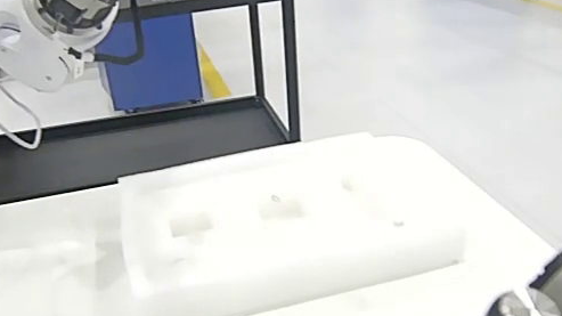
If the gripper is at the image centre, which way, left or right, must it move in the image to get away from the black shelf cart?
right
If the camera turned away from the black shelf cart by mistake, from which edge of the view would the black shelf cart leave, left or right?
left
